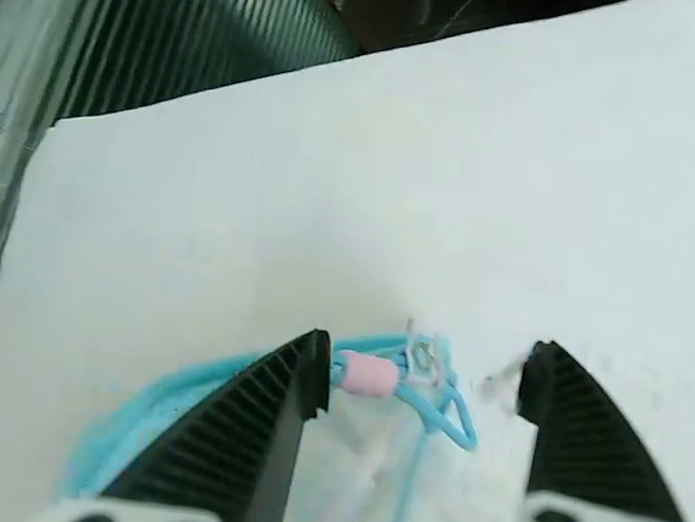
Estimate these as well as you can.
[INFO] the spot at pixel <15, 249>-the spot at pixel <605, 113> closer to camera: the spot at pixel <605, 113>
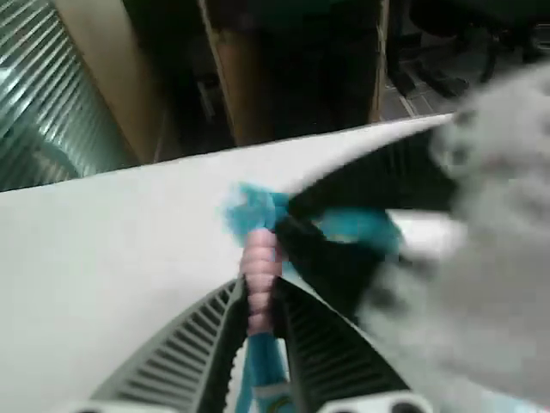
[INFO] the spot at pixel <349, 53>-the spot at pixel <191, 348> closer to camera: the spot at pixel <191, 348>
